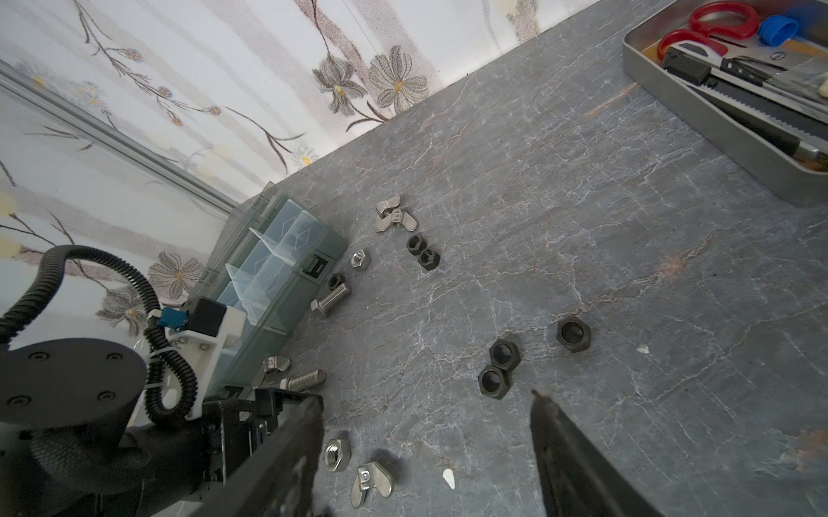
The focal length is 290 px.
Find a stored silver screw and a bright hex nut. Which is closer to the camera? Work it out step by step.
Stored silver screw: pixel (323, 304), depth ≈ 37.1 cm
Bright hex nut: pixel (337, 449), depth ≈ 27.3 cm
Depths: 27.3 < 37.1
Answer: bright hex nut
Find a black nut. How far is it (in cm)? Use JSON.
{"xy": [573, 331], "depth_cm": 21.6}
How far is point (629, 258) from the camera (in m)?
0.221
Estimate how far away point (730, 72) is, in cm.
21.7
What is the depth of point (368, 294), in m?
0.357
